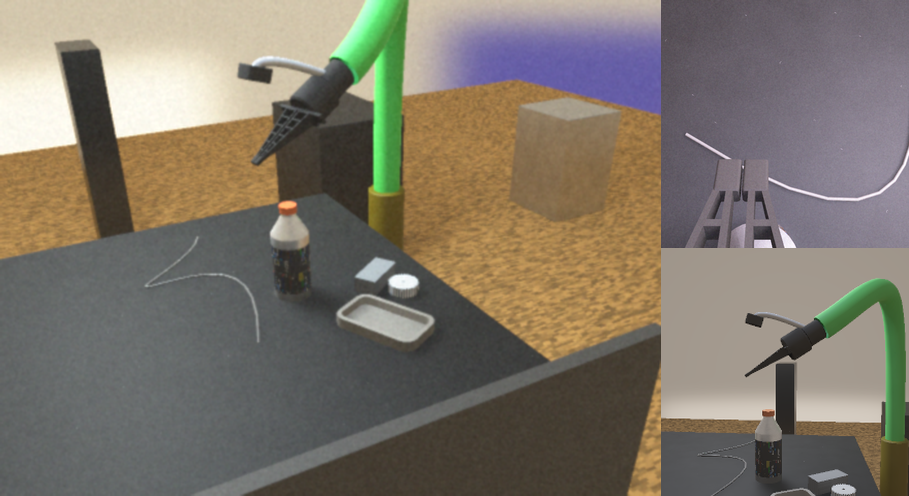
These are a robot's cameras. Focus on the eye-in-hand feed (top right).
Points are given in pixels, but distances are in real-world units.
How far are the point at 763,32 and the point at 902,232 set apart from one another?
0.303 meters

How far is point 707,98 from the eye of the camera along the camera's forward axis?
40.4 centimetres

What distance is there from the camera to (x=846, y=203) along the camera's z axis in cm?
37.2

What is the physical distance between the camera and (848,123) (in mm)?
399

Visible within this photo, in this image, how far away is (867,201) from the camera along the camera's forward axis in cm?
37.3

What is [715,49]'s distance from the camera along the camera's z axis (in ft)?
1.393

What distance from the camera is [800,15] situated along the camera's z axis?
1.450ft

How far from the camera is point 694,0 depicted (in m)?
0.446

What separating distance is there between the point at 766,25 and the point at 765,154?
18.0 centimetres

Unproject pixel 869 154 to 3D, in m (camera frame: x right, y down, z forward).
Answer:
(0.103, 0.037, 0.389)

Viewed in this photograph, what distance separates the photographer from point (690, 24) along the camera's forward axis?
43.5 cm

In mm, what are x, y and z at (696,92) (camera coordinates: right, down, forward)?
(-114, -41, 407)

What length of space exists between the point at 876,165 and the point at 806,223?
10.9 centimetres

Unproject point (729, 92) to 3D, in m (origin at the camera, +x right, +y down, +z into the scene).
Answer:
(-0.072, -0.041, 0.408)

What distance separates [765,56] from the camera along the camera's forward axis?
0.423m
